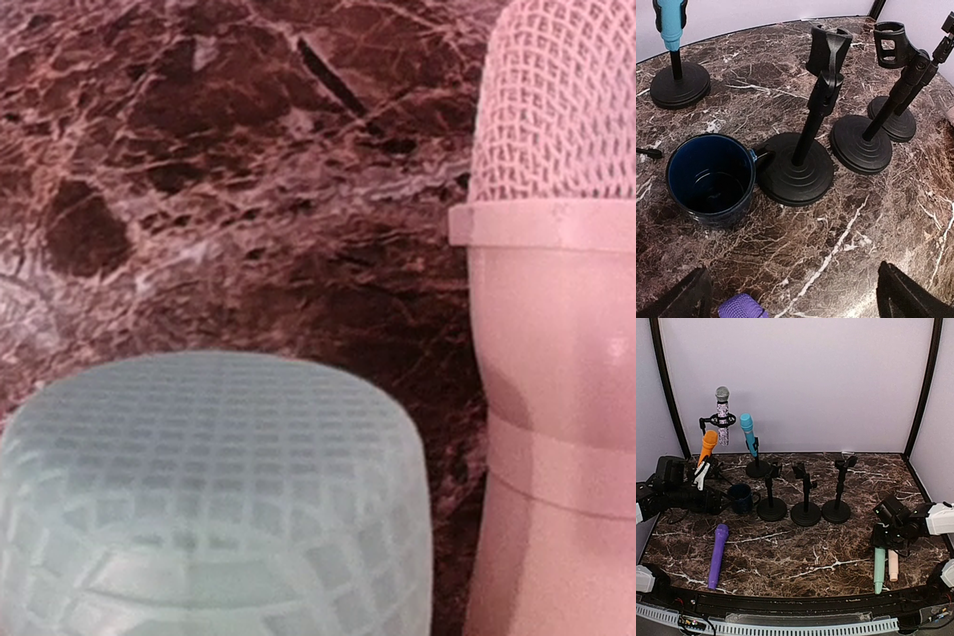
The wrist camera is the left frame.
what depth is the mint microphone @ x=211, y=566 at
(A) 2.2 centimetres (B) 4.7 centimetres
B
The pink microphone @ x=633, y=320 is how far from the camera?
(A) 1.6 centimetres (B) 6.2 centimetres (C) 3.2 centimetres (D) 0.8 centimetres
B
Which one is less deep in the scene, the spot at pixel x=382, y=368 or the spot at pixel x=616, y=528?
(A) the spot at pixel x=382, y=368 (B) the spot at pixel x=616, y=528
B
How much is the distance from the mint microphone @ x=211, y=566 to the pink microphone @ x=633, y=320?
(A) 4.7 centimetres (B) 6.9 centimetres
A
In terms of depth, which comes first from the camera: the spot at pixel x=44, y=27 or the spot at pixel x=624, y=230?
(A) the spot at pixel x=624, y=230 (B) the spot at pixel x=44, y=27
A
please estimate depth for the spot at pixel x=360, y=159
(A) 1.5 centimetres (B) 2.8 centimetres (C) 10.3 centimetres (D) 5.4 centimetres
C
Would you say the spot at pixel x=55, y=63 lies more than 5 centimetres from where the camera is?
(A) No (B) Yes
B
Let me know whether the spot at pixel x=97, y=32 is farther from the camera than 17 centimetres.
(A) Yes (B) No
B
